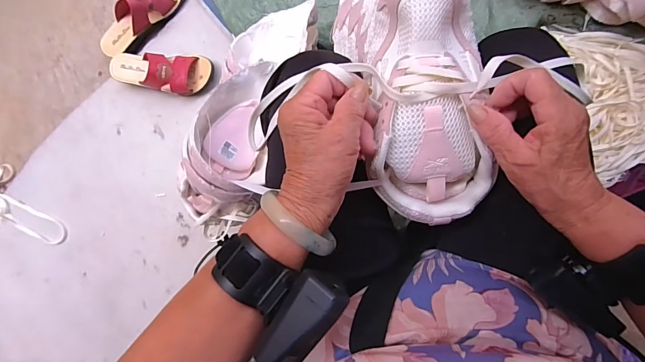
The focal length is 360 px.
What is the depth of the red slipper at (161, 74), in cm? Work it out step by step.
Edge pixels: (109, 71), (211, 77)
Physical size across the view ≈ 22.4 cm
Size in the image = √((211 − 109)² + (77 − 71)²) = 102 px
Distance = focal length × physical size / size in the image = 360 × 22.4 / 102 = 79.1 cm
